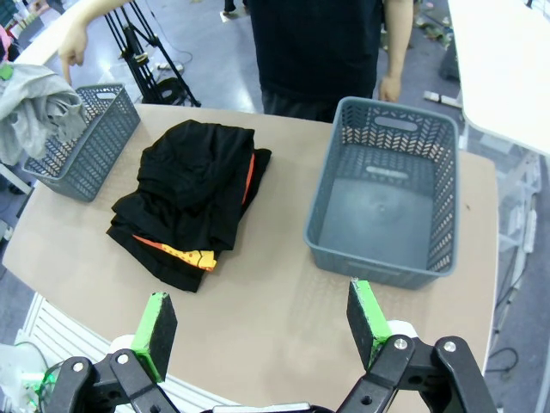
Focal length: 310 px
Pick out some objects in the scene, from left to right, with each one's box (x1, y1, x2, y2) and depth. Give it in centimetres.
1. gray plastic basket: [23, 83, 140, 201], 61.2 cm
2. black tripod: [105, 1, 201, 107], 217.0 cm
3. folded black clothing: [107, 120, 271, 292], 50.6 cm
4. gray plastic basket: [304, 98, 459, 289], 56.8 cm
5. white table: [449, 0, 550, 156], 78.0 cm
6. clear plastic bin: [468, 133, 541, 194], 152.7 cm
7. clear plastic bin: [498, 184, 532, 252], 136.0 cm

